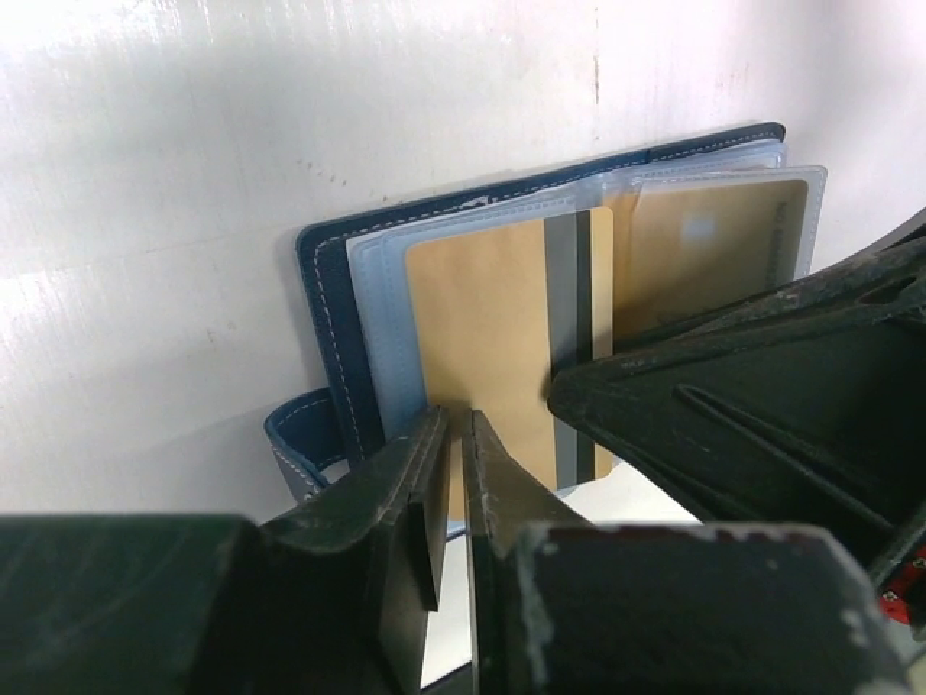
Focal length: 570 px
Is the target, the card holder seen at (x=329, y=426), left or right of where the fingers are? left
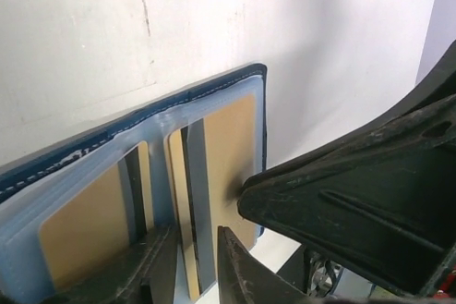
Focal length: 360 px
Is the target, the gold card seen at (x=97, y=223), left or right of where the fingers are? left
